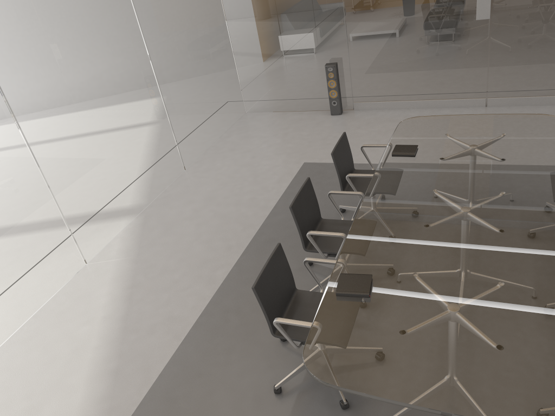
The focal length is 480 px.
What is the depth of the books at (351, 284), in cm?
264.5
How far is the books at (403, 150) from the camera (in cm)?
387.5
